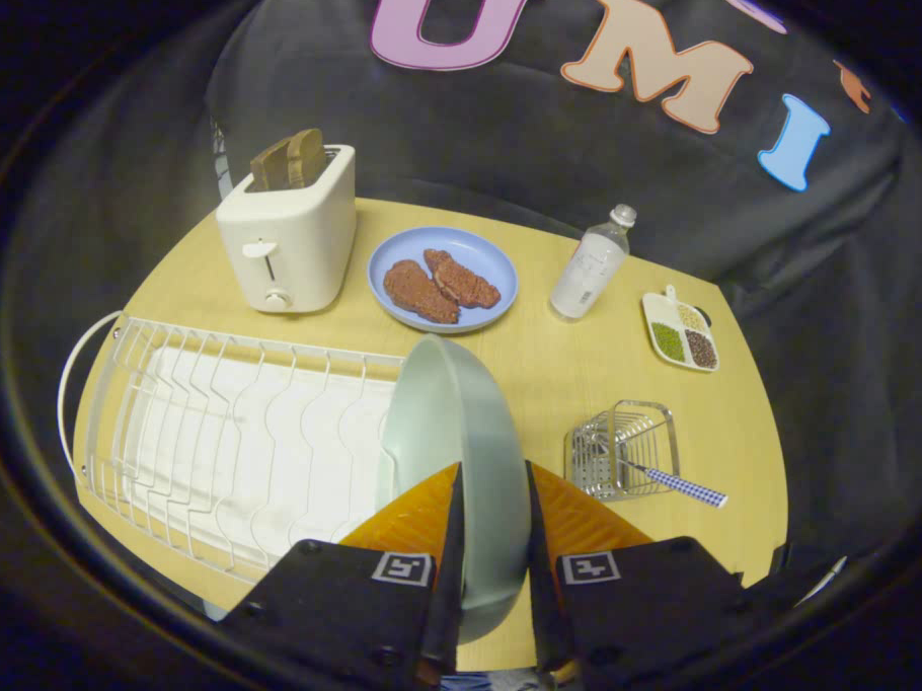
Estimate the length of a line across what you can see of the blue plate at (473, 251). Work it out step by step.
Actual size ~ 20.5 cm
Edges: (369, 280), (518, 280)
Size in pixels = 518 - 369 = 149 px
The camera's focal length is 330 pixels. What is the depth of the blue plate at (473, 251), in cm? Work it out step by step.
Depth = focal length * actual size / size in pixels = 330 * 20.5 / 149 = 45.4 cm
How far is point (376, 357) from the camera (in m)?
0.318
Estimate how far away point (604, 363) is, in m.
0.440
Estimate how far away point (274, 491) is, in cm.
22.7
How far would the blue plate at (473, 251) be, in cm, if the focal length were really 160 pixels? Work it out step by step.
Depth = focal length * actual size / size in pixels = 160 * 20.5 / 149 = 22.0 cm
